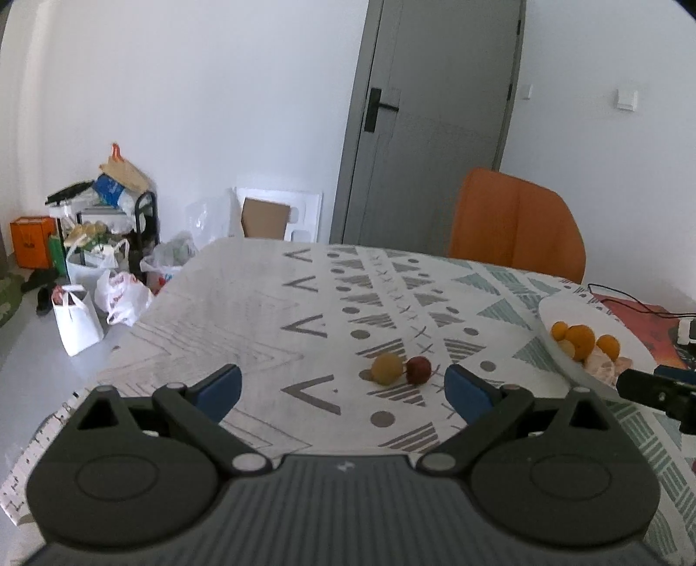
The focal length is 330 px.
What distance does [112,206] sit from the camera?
1.312 meters

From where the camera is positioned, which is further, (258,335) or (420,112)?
(420,112)

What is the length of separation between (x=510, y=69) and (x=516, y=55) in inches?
4.20

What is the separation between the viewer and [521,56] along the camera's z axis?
1293 mm

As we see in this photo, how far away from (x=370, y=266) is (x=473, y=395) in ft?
1.202

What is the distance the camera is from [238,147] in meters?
1.498

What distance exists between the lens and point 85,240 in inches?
50.24

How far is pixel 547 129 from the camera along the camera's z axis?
121.2cm

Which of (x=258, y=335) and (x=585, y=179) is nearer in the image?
(x=258, y=335)

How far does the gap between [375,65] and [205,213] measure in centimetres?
113.3

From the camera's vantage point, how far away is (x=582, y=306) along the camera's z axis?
393mm

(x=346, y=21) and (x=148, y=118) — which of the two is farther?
(x=148, y=118)

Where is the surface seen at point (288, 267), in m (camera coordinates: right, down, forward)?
(-0.077, -0.031, 0.428)

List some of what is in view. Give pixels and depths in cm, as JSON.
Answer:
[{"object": "tablecloth", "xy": [244, 314], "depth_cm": 32.1}, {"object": "yellow fruit", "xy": [386, 368], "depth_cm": 26.3}]

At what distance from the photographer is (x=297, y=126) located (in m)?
1.481

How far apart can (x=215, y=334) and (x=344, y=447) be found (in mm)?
160

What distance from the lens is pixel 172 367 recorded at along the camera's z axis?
0.236 meters

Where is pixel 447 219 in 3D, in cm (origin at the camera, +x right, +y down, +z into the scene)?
(59.0, -41.5, 179.1)
